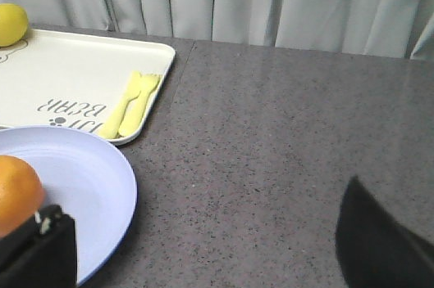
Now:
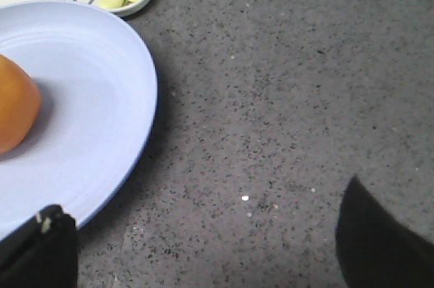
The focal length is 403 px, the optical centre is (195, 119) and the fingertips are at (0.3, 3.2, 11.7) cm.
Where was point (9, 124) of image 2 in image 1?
[20, 212]
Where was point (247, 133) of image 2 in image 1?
[198, 243]
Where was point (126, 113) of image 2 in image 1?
[108, 217]
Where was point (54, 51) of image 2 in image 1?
[57, 164]
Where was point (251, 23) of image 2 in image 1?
[209, 163]
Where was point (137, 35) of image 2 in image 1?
[125, 158]
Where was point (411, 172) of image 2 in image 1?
[312, 283]
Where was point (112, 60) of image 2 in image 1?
[102, 176]
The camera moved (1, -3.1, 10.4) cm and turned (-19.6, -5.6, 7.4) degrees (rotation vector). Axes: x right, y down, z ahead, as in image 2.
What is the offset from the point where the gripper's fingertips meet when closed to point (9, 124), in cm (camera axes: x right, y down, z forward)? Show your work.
In image 1: (20, 212)
Lens distortion: small
Without the rotation = (20, 212) rotated by (19.6, 5.6, -7.4) degrees = (73, 90)
Disparity in x = 73 - 9 = 64 px
Pixels from centre = 73 - 195 = -122 px
Depth = (focal length · move right - pixels from centre · move ahead) / disparity = (403 · 1 - (-122) · 10.4) / 64 = (403 - (-1268.8)) / 64 = 1671.8 / 64 = 26.1 cm
Right of the camera = (x - centre x) · depth / focal length = (9 - 195) · 26.1 / 403 = -12.0 cm
Down from the camera = (y - centre y) · depth / focal length = (124 - 119) · 26.1 / 403 = 0.3 cm
From the fingertips = (right, down, depth) - fingertips = (-12.0, 0.3, 26.1) - (0.3, 3.2, 11.7) = (-12.3, -2.9, 14.4) cm
Is that point where the fingertips would close? no
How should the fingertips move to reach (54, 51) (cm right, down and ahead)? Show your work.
In image 1: (57, 164)
Lens distortion: small
Without the rotation = (57, 164) rotated by (19.6, 5.6, -7.4) degrees = (96, 40)
Disparity in x = 96 - 54 = 42 px
Pixels from centre = 96 - 195 = -99 px
Depth = (focal length · move right - pixels from centre · move ahead) / disparity = (403 · 1 - (-99) · 10.4) / 42 = (403 - (-1029.6)) / 42 = 1432.6 / 42 = 34.1 cm
Right of the camera = (x - centre x) · depth / focal length = (54 - 195) · 34.1 / 403 = -11.9 cm
Down from the camera = (y - centre y) · depth / focal length = (51 - 119) · 34.1 / 403 = -5.8 cm
From the fingertips = (right, down, depth) - fingertips = (-11.9, -5.8, 34.1) - (0.3, 3.2, 11.7) = (-12.2, -9.0, 22.4) cm
Is that point where the fingertips would close? no
